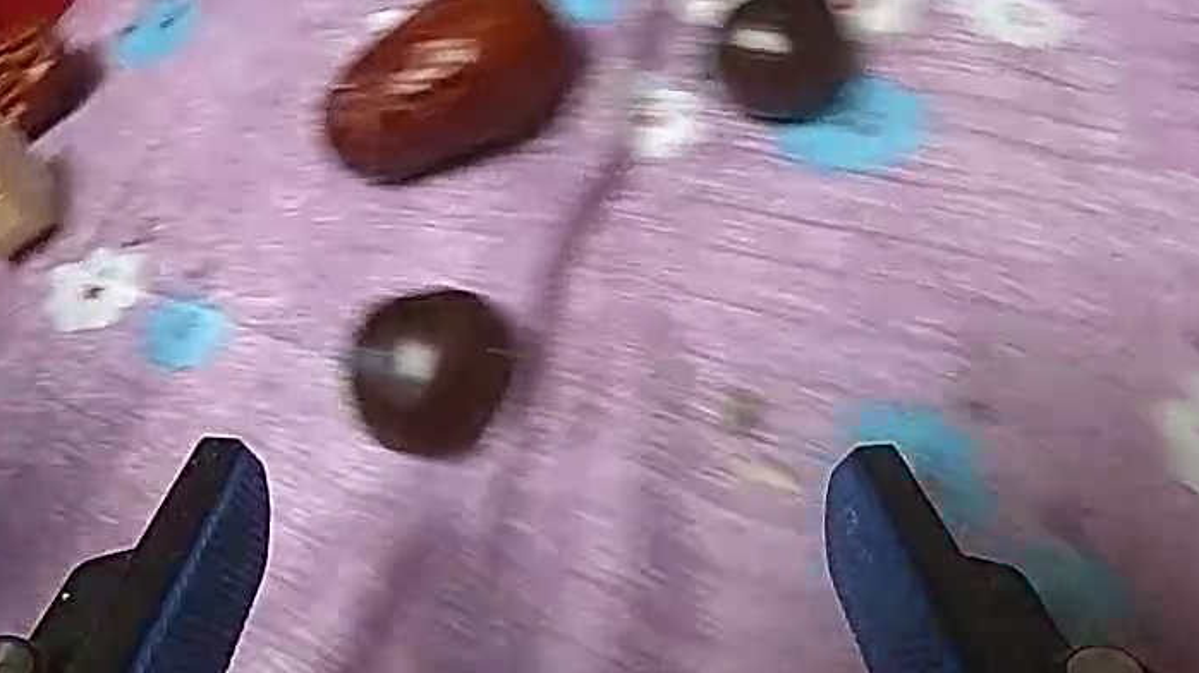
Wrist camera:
the red date at [449, 81]_width ... 3.2cm.
the dark round fruit at [432, 373] real width ... 2.6cm.
distance from camera to the red date at [449, 81] ... 19.3cm.
